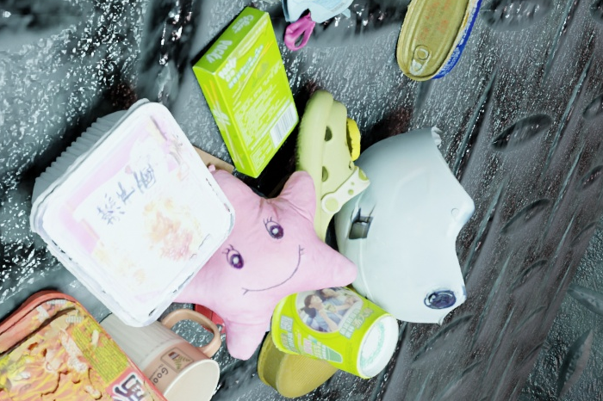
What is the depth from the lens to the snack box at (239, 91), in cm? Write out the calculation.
Opposite edges: (246, 7), (255, 177)
Physical size across the view: about 16.3 cm
Apparent size = sqrt((255 - 246)^2 + (177 - 7)^2) = 170 px
Focal length: about 790 px
Depth = focal length * physical size / apparent size = 790 * 16.3 / 170 = 75.7 cm
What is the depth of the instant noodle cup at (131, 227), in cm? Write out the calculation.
Opposite edges: (196, 149), (72, 275)
Physical size across the view: about 14.5 cm
Apparent size = sqrt((196 - 72)^2 + (275 - 149)^2) = 177 px
Depth = focal length * physical size / apparent size = 790 * 14.5 / 177 = 64.7 cm
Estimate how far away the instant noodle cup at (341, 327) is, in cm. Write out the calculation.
Opposite edges: (276, 307), (396, 346)
Physical size across the view: about 15.1 cm
Apparent size = sqrt((396 - 276)^2 + (346 - 307)^2) = 126 px
Depth = focal length * physical size / apparent size = 790 * 15.1 / 126 = 94.7 cm
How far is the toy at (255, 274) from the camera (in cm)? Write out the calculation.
Opposite edges: (236, 177), (237, 359)
Physical size across the view: about 17.6 cm
Apparent size = sqrt((237 - 236)^2 + (359 - 177)^2) = 182 px
Depth = focal length * physical size / apparent size = 790 * 17.6 / 182 = 76.4 cm
